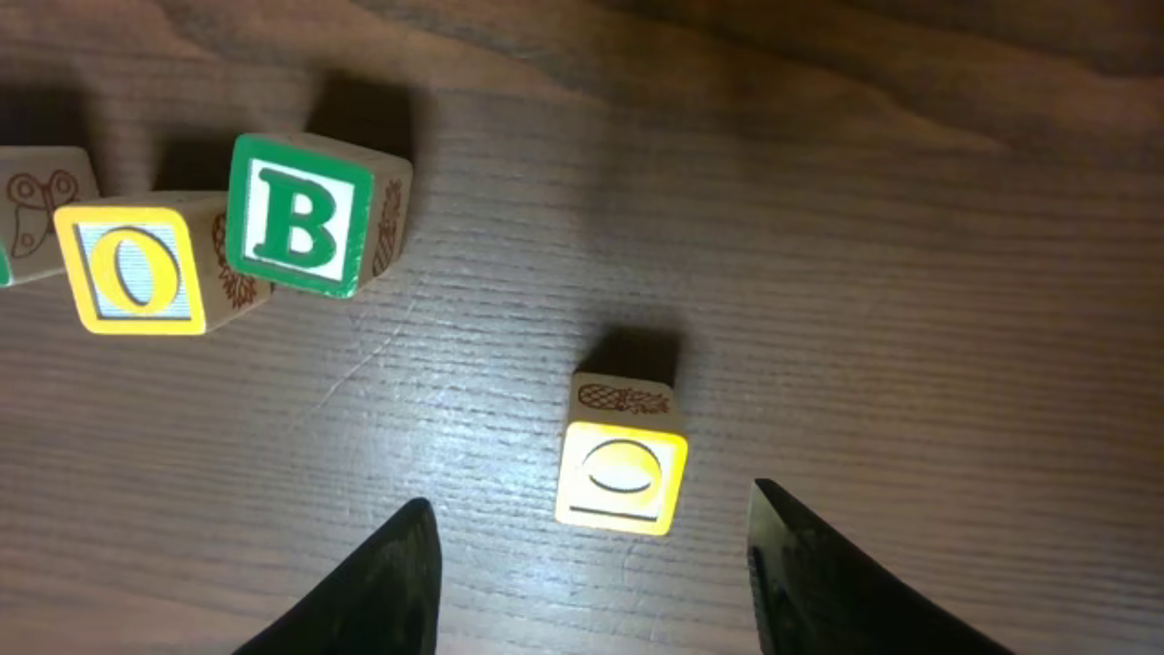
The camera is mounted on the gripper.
Suppose the image is a map with north at the bottom. Is the green block near (317,208) north of the yellow block near (624,463)? Answer: no
Suppose the green block near (317,208) slid a tiny bit left within the picture. Would its on-screen distance from the yellow block near (624,463) grow? Answer: yes
If someone viewed this photo upside down, would the green block near (317,208) look higher than the yellow block near (624,463) to them? Answer: no
To switch this shot from landscape to portrait, suppose you rotate it a quarter turn to the left, counterclockwise. Would the green block near (317,208) then sit below or above the yellow block near (624,463)? Answer: below
